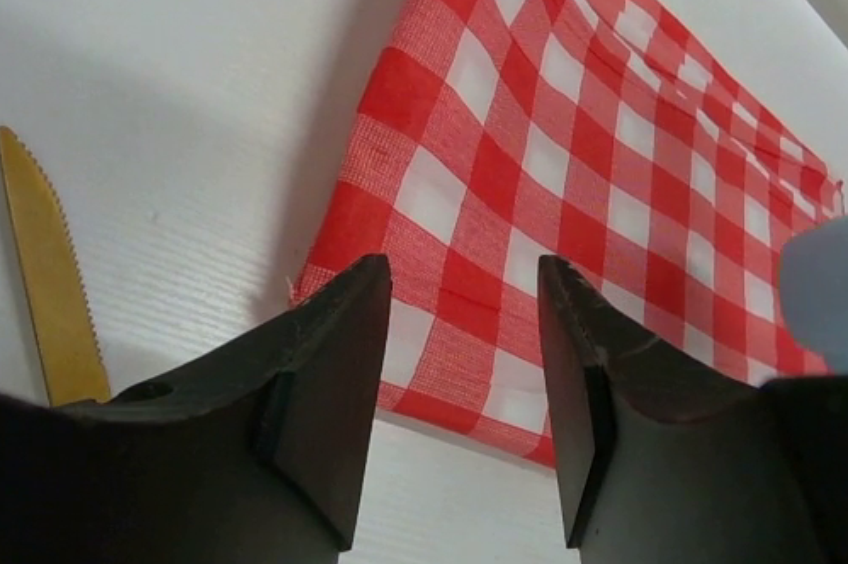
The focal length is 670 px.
<question>Would a small pan to the left move the gold serrated blade near column 73, row 367 closer to the edge of the picture? Format: JSON</question>
<answer>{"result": "no"}</answer>
<question>Which side of the gripper, from the camera's view, would an incorrect description put the gold serrated blade near column 73, row 367 on, right or left? Format: JSON</question>
<answer>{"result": "right"}</answer>
